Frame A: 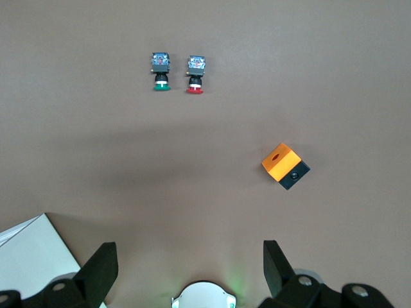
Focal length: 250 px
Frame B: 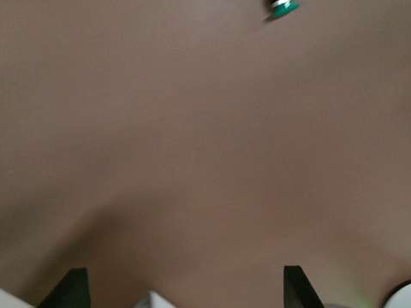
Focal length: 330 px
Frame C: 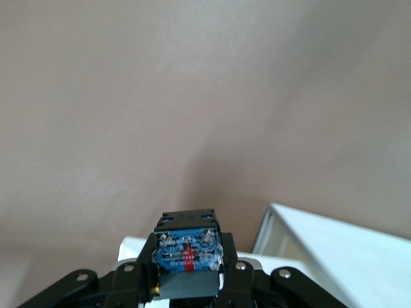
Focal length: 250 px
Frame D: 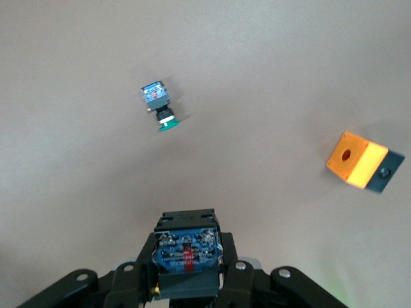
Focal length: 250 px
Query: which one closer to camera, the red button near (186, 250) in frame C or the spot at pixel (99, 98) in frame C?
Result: the red button near (186, 250) in frame C
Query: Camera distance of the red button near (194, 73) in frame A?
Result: about 54.2 cm
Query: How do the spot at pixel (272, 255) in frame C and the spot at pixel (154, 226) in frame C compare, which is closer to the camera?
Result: the spot at pixel (272, 255) in frame C
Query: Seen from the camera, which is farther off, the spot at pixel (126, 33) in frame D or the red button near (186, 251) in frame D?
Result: the spot at pixel (126, 33) in frame D
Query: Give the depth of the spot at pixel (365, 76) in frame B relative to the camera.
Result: about 50.9 cm
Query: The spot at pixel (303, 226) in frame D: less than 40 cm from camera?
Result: no
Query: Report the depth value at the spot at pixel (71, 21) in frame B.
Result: about 41.8 cm
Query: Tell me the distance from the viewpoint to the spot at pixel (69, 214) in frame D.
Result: about 50.6 cm
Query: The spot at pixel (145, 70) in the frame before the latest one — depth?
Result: about 38.4 cm
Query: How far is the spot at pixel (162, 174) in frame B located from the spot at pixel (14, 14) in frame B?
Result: about 27.6 cm
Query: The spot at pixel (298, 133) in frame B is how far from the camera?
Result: about 51.2 cm
